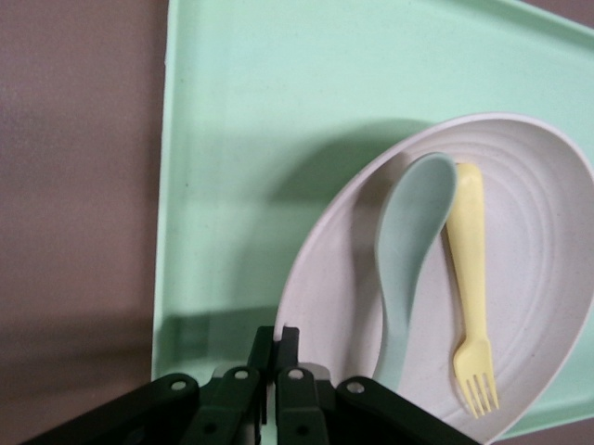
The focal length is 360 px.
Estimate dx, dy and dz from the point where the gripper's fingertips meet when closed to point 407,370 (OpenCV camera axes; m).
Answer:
(0.070, 0.018, 0.035)

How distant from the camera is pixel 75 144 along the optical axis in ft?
0.435

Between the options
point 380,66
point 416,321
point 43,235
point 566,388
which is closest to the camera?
point 43,235

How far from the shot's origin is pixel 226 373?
0.120 m

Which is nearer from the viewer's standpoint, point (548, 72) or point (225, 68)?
point (225, 68)

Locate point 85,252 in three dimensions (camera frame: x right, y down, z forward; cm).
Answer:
(-8.5, 1.0, 14.1)

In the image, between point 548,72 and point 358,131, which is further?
point 548,72

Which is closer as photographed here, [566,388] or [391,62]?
[391,62]

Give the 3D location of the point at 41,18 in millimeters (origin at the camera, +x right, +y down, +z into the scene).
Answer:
(-88, -71, 122)

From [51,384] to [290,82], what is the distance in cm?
16.1

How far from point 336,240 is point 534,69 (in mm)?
155

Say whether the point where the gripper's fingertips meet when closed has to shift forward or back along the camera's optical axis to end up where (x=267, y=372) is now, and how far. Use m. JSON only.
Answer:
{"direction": "back", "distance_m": 0.033}

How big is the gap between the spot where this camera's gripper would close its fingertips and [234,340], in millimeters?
23

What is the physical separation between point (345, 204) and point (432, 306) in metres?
0.086

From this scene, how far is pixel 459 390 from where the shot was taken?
21.4 cm

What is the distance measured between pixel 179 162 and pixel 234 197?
0.027m

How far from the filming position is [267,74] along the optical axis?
0.150 meters

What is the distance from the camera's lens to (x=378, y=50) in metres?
0.166

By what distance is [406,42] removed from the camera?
0.558 feet

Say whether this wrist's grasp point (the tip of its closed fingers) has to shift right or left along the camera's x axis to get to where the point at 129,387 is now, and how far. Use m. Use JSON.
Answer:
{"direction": "left", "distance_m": 0.066}

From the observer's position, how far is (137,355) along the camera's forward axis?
6.19 inches

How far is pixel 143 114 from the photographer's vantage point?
0.139m

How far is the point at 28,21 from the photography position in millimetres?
121

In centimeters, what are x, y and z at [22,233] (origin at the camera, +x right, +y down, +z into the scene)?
(-10.3, 0.2, 13.2)

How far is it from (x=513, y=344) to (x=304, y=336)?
13.6cm

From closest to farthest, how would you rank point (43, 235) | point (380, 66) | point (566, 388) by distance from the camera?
point (43, 235) < point (380, 66) < point (566, 388)

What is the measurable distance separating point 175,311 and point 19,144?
0.086 m
